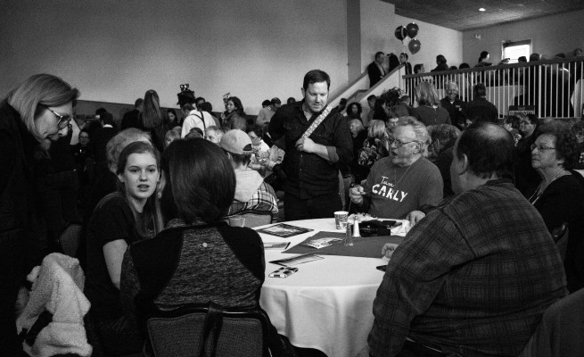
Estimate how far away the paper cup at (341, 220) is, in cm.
296.1
